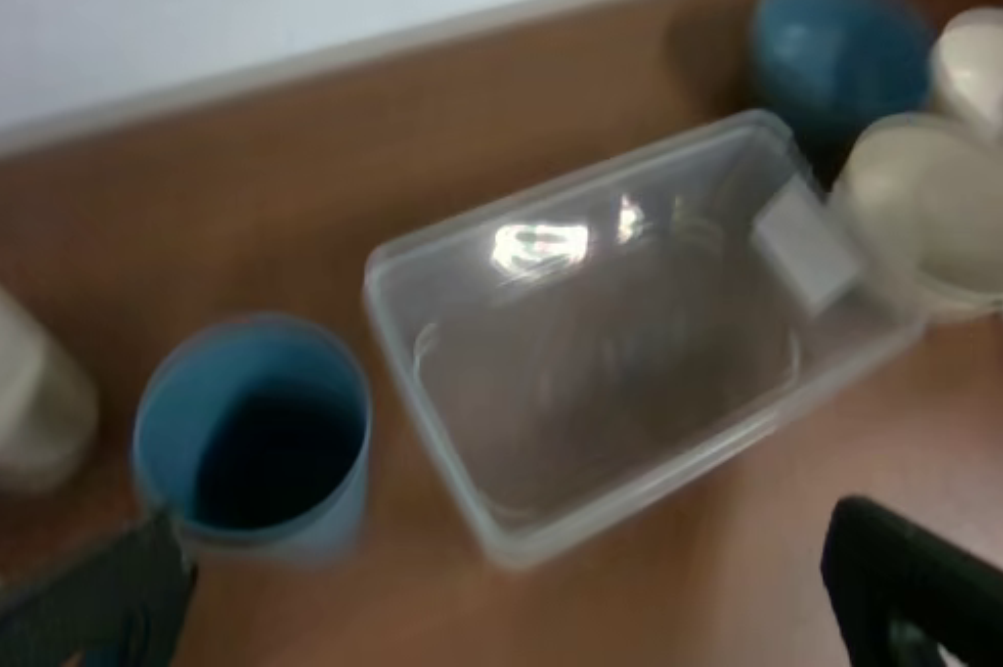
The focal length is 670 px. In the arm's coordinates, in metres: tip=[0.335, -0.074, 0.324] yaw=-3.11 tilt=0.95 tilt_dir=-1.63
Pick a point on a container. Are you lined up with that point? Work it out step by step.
Container: pixel (623, 318)
Spot straight below the gripper: (439, 620)
Error right in the picture ~ 0.126 m
Error up in the picture ~ 0.206 m
Picture right, in the arm's axes = (cos(yaw), sin(yaw)) = (cos(-3.11), sin(-3.11)) = (-1.000, -0.032)
Picture up, in the arm's axes = (-sin(yaw), cos(yaw)) = (0.032, -1.000)
Move = error right * picture right + error up * picture up = 0.126 * (-1.000, -0.032) + 0.206 * (0.032, -1.000) = (-0.119, -0.210) m
Target = tip + move = (0.335, -0.074) + (-0.119, -0.210) = (0.216, -0.284) m
Distance to move = sqrt((-0.119)**2 + (-0.210)**2) = 0.241 m
Lined up (within 0.02 m)? 0.241 >= 0.02, so no
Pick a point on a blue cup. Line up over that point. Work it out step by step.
Blue cup: pixel (254, 408)
Spot straight below the gripper: (439, 620)
Error right in the picture ~ -0.102 m
Error up in the picture ~ 0.095 m
Picture right, in the arm's axes = (cos(yaw), sin(yaw)) = (cos(-3.11), sin(-3.11)) = (-1.000, -0.032)
Picture up, in the arm's axes = (-sin(yaw), cos(yaw)) = (0.032, -1.000)
Move = error right * picture right + error up * picture up = -0.102 * (-1.000, -0.032) + 0.095 * (0.032, -1.000) = (0.105, -0.092) m
Target = tip + move = (0.335, -0.074) + (0.105, -0.092) = (0.440, -0.166) m
Distance to move = sqrt(0.105**2 + (-0.092)**2) = 0.140 m
Lined up to begin with (within 0.02 m)? 0.140 >= 0.02, so no
